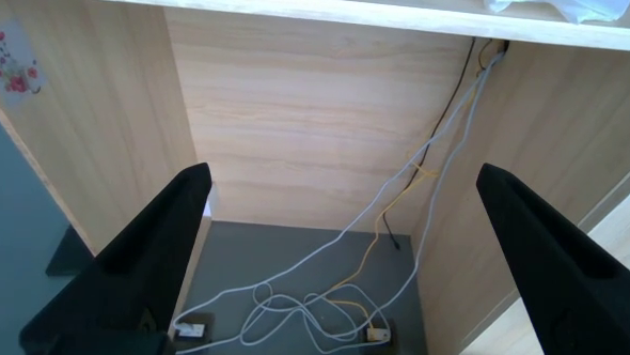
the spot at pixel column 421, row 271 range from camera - 109.8 cm
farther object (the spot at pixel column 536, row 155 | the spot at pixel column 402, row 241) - the spot at pixel column 402, row 241
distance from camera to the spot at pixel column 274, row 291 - 107.6 cm
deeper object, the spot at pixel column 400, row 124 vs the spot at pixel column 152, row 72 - the spot at pixel column 400, row 124
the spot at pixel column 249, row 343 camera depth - 98.1 cm
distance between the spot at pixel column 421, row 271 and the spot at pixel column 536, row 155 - 58.5 cm
